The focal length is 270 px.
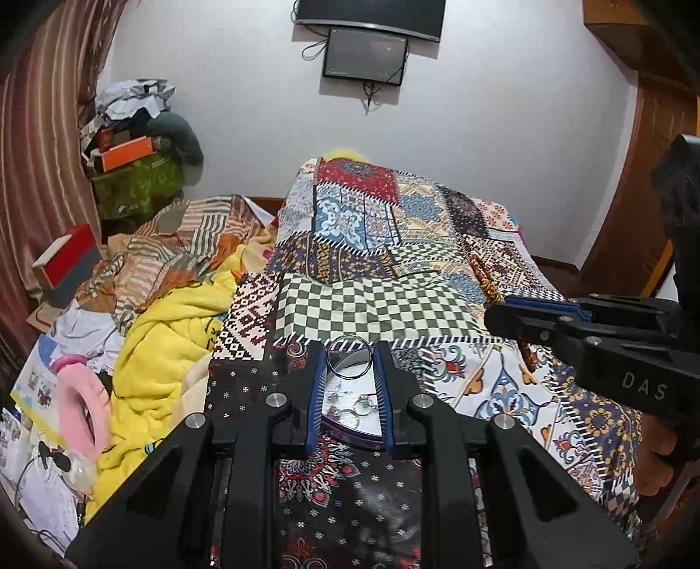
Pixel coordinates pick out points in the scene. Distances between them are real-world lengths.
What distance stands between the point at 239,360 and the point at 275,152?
139.5cm

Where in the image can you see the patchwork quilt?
[376,307]

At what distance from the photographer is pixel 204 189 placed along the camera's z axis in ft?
4.775

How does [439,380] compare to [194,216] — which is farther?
[194,216]

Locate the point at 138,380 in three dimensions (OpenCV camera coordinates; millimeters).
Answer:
(-291, 134, 264)

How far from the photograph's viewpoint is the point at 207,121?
1.186 m

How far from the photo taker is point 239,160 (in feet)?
4.474

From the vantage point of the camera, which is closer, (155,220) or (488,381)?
(488,381)

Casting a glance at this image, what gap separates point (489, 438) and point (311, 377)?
0.064m

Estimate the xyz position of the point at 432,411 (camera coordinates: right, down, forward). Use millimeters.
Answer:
(25, 39, 72)

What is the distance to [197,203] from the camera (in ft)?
2.911

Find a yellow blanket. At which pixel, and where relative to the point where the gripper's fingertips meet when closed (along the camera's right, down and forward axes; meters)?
(161,345), offset (-0.263, 0.054, 0.168)

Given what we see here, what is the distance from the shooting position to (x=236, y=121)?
3.972ft

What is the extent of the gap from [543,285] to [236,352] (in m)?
0.729

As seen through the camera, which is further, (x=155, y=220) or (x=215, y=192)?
(x=215, y=192)

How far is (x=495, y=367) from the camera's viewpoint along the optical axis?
28.0 cm

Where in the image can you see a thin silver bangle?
(350, 360)

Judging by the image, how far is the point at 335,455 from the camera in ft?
0.660

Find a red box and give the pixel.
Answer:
(65,258)

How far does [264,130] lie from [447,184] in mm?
1112

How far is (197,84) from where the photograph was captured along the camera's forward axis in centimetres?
102.7
